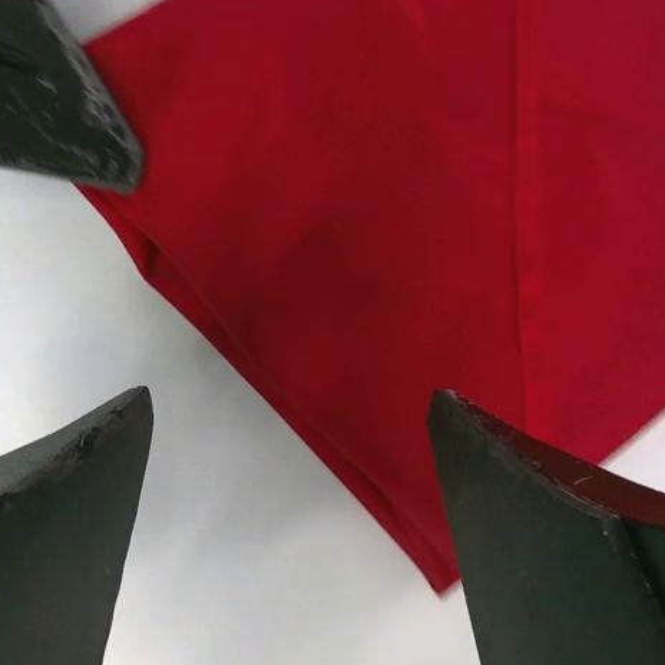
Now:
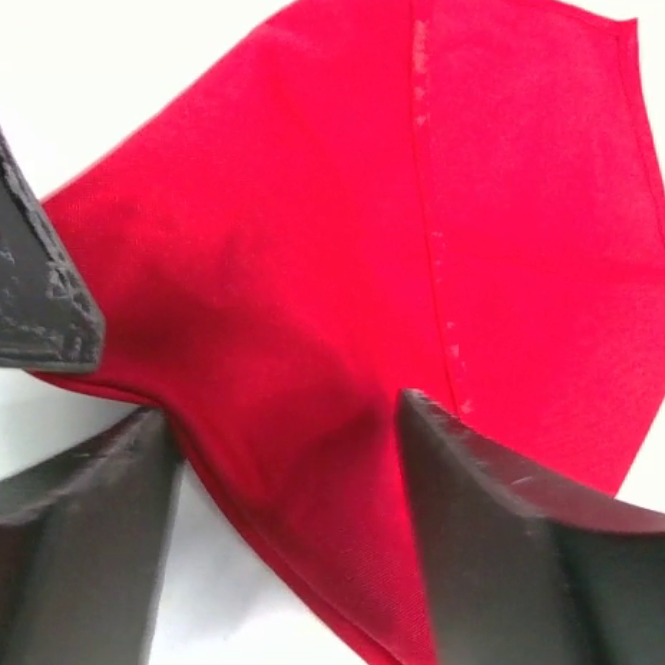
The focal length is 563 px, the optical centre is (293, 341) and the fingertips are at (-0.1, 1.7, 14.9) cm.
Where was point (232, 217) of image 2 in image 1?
[282, 63]
